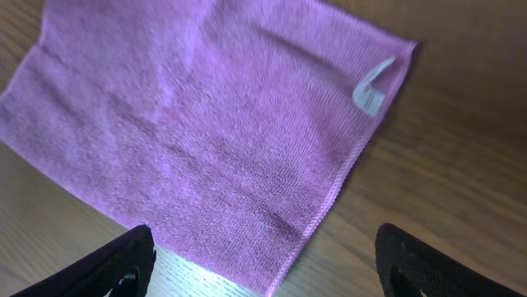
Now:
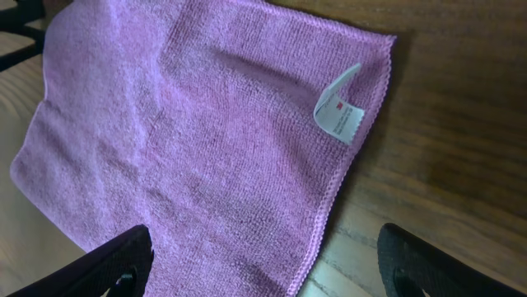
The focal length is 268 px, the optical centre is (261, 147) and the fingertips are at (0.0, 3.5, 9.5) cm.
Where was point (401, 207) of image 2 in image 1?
[399, 171]
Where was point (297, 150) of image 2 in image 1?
[330, 119]
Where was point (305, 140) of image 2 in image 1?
[340, 111]
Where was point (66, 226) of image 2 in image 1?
[64, 177]
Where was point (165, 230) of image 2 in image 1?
[187, 183]
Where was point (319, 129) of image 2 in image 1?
[353, 104]
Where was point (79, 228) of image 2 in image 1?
[81, 180]
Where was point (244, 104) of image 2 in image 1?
[286, 77]
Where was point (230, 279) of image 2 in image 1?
[254, 224]
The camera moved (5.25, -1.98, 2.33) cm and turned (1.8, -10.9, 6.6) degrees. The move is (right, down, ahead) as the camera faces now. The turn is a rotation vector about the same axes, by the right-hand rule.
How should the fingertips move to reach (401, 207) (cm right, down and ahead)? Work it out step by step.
Same point in image 1: (399, 171)
Lens distortion: small
With the camera's turn undone = (399, 171) rotated by (-1.8, 10.9, -6.6) degrees = (475, 162)
Parallax in x = 475 - 401 = 74 px
Pixels from centre = 475 - 261 = 214 px
Depth = (focal length * move right - pixels from centre * move ahead) / parallax = (268 * 5.25 - 214 * 2.33) / 74 = (1407 - 498.62) / 74 = 908.38 / 74 = 12.3 cm
Right of the camera = (x - centre x) * depth / focal length = (401 - 261) * 12.3 / 268 = 6.4 cm
Down from the camera = (y - centre y) * depth / focal length = (207 - 147) * 12.3 / 268 = 2.8 cm
From the fingertips = (right, down, depth) - fingertips = (6.4, 2.8, 12.3) - (0.0, 3.5, 9.5) = (6.4, -0.7, 2.8) cm
Between the fingers? no
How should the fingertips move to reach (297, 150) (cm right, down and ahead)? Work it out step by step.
Same point in image 1: (330, 119)
Lens distortion: small
With the camera's turn undone = (330, 119) rotated by (-1.8, 10.9, -6.6) degrees = (384, 115)
Parallax in x = 384 - 297 = 87 px
Pixels from centre = 384 - 261 = 123 px
Depth = (focal length * move right - pixels from centre * move ahead) / parallax = (268 * 5.25 - 123 * 2.33) / 87 = (1407 - 286.59) / 87 = 1120.41 / 87 = 12.9 cm
Right of the camera = (x - centre x) * depth / focal length = (297 - 261) * 12.9 / 268 = 1.7 cm
Down from the camera = (y - centre y) * depth / focal length = (150 - 147) * 12.9 / 268 = 0.1 cm
From the fingertips = (right, down, depth) - fingertips = (1.7, 0.1, 12.9) - (0.0, 3.5, 9.5) = (1.7, -3.4, 3.4) cm
Between the fingers? no
